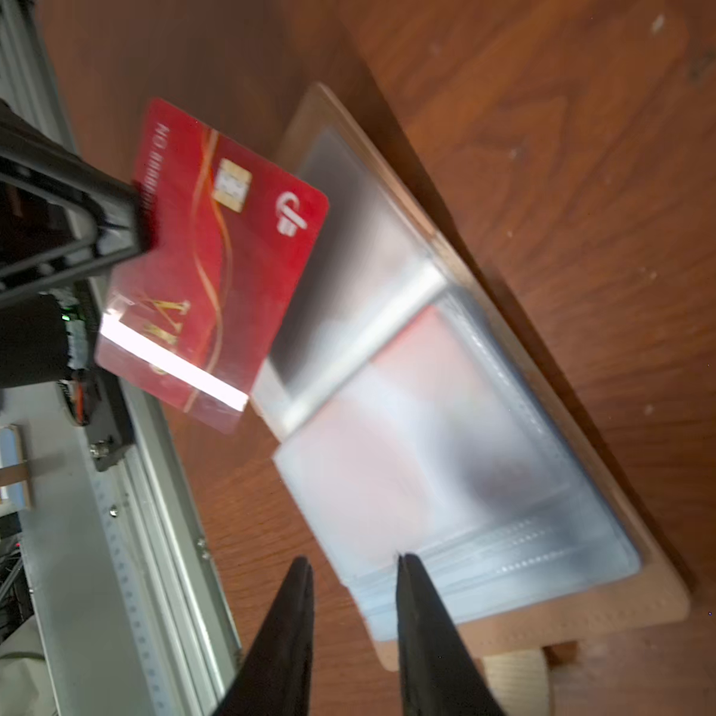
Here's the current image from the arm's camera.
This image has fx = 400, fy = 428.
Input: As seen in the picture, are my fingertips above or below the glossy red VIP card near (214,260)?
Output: In the picture, the fingertips are below the glossy red VIP card near (214,260).
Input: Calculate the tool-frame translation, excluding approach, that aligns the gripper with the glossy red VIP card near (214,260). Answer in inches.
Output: You'd move 1.8 in to the left and 2.2 in up.
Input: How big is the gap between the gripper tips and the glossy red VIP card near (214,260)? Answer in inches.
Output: The gap is 3.7 in.
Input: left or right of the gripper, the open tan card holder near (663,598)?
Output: The answer is right.
